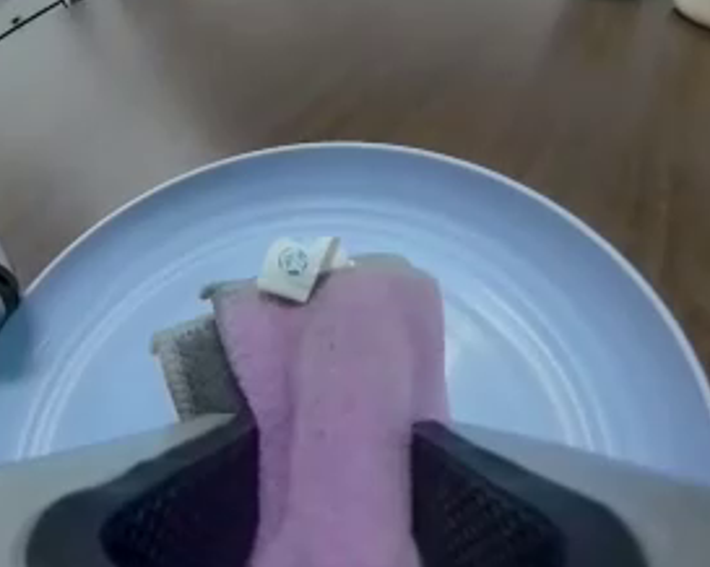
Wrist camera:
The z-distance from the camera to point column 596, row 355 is 12.4 centimetres.
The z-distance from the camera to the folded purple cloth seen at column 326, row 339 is 10.7 centimetres.
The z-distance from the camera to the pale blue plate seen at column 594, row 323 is 12.6 centimetres.
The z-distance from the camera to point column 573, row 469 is 7.1 centimetres.
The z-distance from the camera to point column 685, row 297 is 14.6 centimetres.
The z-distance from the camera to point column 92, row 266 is 15.5 centimetres.
